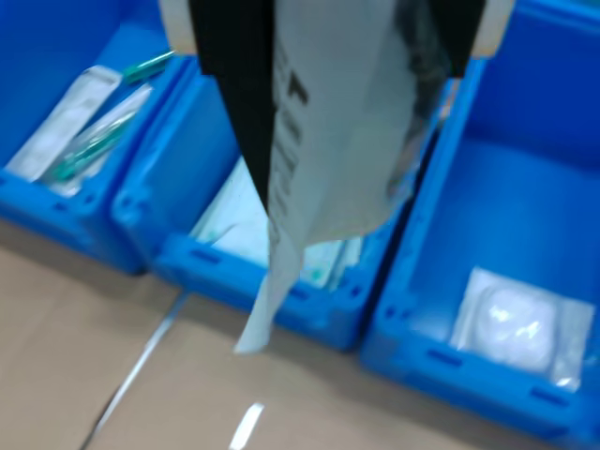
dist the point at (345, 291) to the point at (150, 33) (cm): 35.1
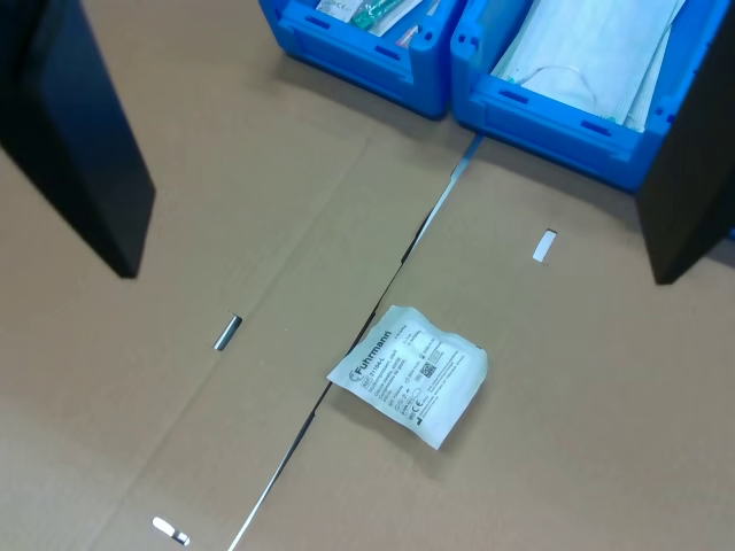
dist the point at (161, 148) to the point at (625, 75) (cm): 36.0
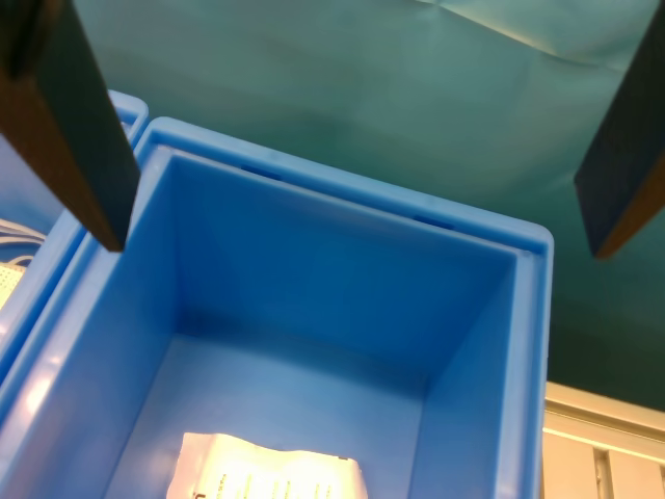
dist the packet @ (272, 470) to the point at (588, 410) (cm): 19.4
